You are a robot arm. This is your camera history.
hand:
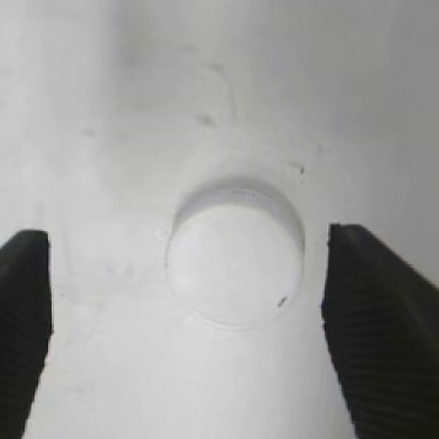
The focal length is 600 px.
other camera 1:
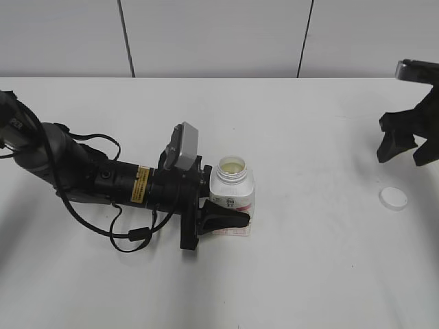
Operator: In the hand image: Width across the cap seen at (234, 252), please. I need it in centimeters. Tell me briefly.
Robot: About 4.0 cm, judging by the image.
